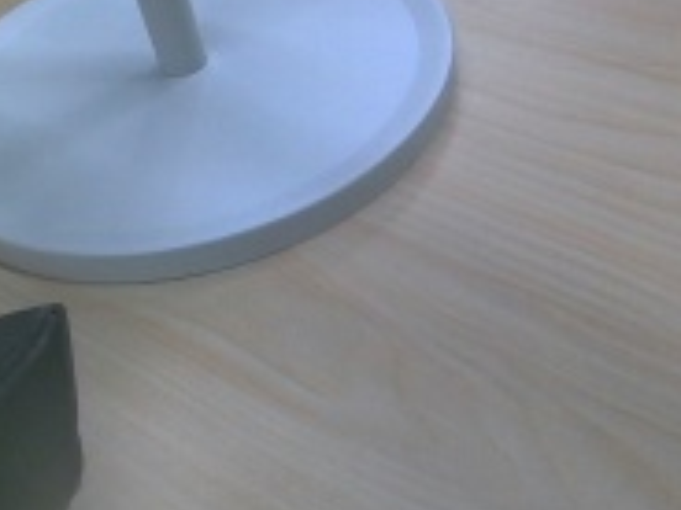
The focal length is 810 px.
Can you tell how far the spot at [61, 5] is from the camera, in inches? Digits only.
14.3
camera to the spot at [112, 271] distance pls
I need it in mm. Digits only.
252
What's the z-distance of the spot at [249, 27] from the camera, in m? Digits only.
0.329
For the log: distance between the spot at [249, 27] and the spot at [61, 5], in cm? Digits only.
9.6
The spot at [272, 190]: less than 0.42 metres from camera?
Yes
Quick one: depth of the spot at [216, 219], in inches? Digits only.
9.9
